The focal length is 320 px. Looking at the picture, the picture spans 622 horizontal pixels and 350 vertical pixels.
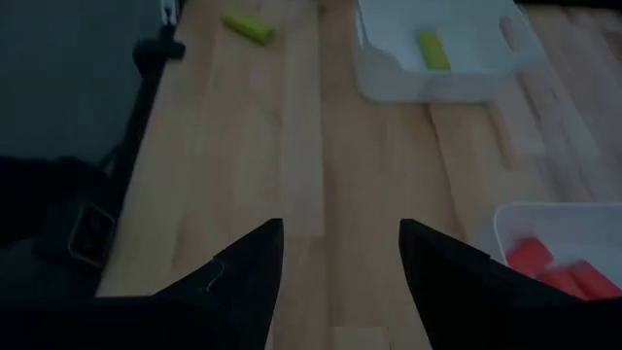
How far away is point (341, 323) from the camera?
26.6 cm

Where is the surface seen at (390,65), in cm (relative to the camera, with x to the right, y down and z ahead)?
(8.2, -11.9, 33.8)

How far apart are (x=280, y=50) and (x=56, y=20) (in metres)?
0.304

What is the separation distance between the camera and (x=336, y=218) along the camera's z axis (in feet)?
1.025

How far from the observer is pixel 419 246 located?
0.089 meters

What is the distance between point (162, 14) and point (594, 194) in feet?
1.918

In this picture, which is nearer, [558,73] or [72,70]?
[72,70]

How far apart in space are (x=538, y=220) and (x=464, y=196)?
0.078 m

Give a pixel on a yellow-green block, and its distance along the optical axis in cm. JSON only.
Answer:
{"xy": [431, 49], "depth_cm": 42.9}

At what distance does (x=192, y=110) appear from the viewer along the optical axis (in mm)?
364

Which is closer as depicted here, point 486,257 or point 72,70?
point 486,257

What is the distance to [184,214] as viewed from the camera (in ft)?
0.991

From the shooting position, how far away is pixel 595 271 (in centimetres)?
29.5

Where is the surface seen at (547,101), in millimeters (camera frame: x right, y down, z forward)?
(314, -101, 419)

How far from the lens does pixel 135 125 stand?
0.347 metres

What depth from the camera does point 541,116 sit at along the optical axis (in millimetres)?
405

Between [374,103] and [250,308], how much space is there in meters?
0.356

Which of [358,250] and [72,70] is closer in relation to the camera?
[358,250]
